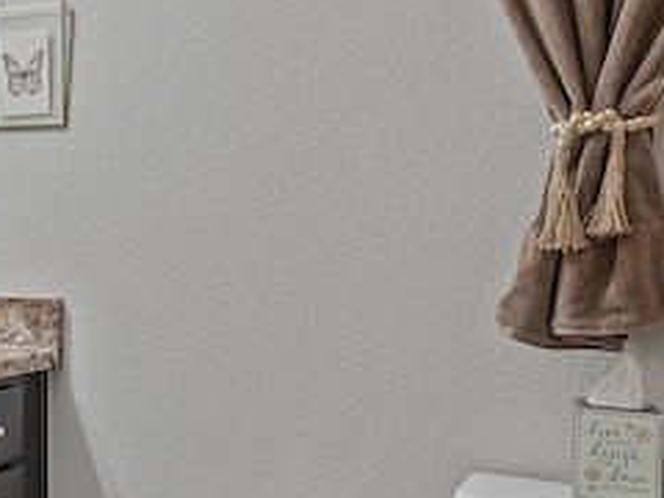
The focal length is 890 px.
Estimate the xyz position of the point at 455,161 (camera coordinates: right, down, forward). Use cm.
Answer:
(20, -15, 154)

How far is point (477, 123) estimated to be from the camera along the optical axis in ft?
5.00

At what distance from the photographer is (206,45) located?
1698 mm

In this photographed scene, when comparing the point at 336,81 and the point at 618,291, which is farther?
the point at 336,81

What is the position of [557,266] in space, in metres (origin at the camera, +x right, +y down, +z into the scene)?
(0.33, 0.03, 1.38)

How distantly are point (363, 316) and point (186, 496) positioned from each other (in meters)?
0.52

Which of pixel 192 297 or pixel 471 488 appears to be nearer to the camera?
pixel 471 488

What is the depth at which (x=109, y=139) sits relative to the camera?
1.78 meters

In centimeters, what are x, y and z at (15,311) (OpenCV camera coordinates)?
(-69, 13, 185)

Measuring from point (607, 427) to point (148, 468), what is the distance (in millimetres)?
888

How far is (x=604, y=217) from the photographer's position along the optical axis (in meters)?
1.33

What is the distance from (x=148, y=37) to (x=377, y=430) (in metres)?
0.88

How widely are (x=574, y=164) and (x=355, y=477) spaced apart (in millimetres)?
664

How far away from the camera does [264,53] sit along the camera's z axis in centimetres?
165

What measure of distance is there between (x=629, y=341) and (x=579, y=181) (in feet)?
0.89

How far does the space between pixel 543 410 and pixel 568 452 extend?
74mm

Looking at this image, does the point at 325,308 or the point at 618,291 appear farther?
the point at 325,308

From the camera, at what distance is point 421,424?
5.13ft

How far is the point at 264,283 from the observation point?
1663 millimetres

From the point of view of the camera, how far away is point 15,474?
1.75 m

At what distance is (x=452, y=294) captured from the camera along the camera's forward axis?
1.54 meters
